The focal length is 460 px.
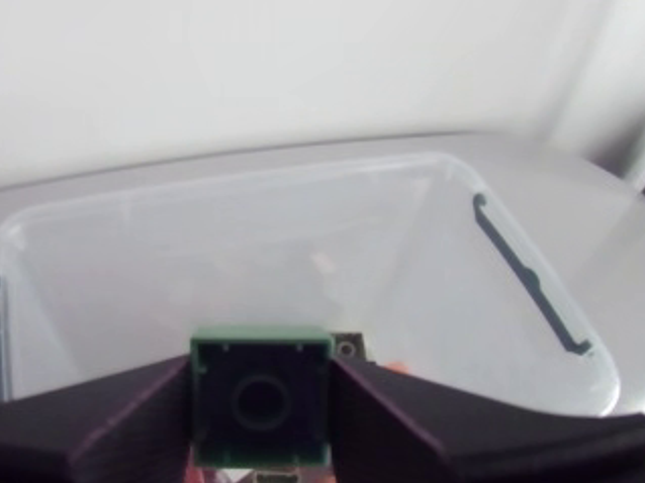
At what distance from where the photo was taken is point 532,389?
25.1cm

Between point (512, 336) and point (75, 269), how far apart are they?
0.255 m

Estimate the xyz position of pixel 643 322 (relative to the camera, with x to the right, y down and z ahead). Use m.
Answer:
(0.439, 0.106, 0.502)

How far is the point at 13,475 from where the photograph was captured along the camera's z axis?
0.035 m

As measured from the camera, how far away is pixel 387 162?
27.4 cm

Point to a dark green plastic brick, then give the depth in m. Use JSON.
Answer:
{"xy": [261, 395], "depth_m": 0.098}

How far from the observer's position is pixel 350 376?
0.285ft

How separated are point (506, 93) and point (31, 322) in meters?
0.723

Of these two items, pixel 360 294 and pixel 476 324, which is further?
pixel 360 294

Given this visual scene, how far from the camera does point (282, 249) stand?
27.3 centimetres

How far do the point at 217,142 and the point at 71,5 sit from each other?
0.783ft

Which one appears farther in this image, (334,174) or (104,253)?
(334,174)

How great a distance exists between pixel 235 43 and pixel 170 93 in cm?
8.6

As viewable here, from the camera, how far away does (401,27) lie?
19.84 inches

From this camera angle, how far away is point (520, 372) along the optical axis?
261 mm

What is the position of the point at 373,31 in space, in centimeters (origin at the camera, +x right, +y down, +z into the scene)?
(6.5, -24.4, 49.4)

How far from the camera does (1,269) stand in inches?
6.53

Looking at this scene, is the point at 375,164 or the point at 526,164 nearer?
the point at 375,164
